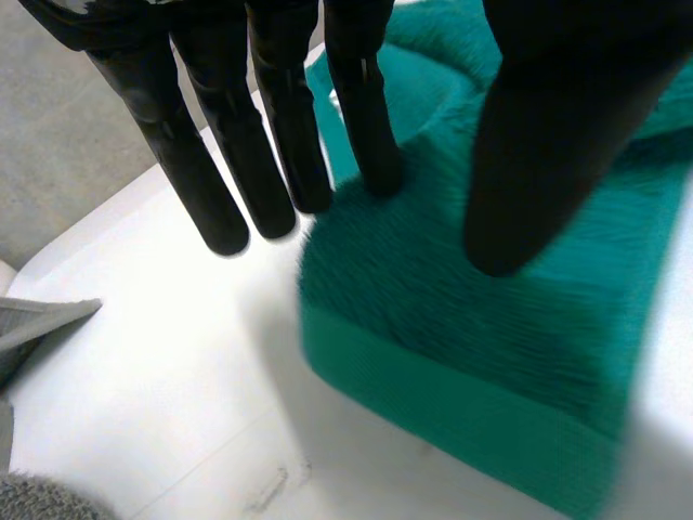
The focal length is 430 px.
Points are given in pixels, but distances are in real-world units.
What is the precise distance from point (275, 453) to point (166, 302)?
0.152 m

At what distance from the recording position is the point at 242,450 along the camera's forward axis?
15.1 cm

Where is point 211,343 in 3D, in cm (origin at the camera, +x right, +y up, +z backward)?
(-6.6, -3.9, -20.6)

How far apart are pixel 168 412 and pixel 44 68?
0.531 meters

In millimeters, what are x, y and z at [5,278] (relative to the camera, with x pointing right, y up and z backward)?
(-437, -20, -539)

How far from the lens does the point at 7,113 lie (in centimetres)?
51.6

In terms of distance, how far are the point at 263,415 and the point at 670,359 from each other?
0.128m

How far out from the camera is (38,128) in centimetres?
53.5

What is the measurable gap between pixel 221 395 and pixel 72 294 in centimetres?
26.4

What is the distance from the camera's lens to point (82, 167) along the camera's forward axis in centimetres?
57.2

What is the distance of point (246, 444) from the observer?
152 millimetres

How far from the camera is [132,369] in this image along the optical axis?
225 millimetres

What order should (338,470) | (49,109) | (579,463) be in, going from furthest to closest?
(49,109) > (338,470) > (579,463)

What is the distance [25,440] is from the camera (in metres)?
0.229

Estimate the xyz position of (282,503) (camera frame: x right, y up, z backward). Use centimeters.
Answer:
(-2.0, -7.3, -12.9)

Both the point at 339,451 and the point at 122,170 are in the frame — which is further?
the point at 122,170

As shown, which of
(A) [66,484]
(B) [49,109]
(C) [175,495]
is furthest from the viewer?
(B) [49,109]

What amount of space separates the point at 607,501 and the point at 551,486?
0.037ft

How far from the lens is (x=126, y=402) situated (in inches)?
8.17

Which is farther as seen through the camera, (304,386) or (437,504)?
(304,386)

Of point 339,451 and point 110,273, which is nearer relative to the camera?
point 339,451

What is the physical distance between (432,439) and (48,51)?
626 millimetres

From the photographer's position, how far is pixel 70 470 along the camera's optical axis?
19.1cm
